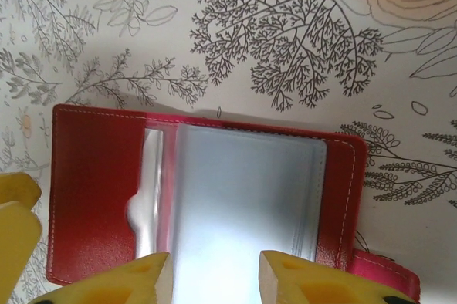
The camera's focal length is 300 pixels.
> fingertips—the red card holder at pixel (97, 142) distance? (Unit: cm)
9.6 cm
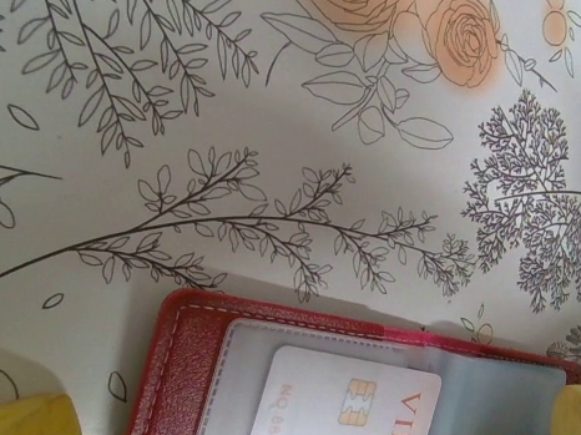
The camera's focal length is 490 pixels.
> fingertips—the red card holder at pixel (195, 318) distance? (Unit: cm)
3.1 cm
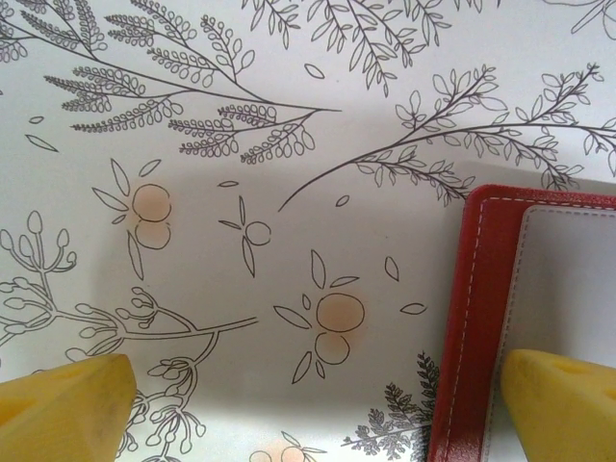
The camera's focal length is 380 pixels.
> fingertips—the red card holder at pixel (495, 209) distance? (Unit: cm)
5.9 cm
